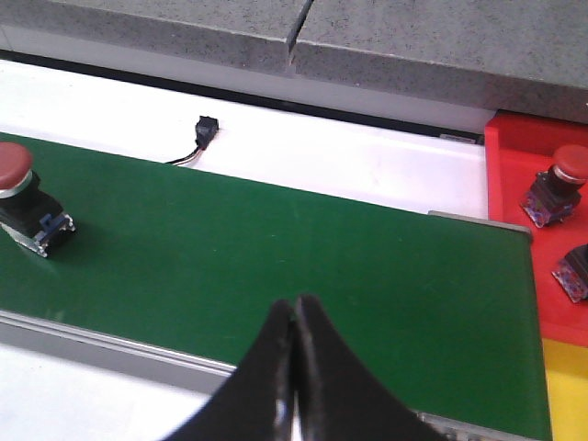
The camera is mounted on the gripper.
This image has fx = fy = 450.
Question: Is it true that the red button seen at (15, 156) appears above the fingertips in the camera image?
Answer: yes

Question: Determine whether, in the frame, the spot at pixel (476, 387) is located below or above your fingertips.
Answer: below

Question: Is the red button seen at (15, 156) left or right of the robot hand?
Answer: left

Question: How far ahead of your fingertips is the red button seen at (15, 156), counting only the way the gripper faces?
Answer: around 16.8 cm

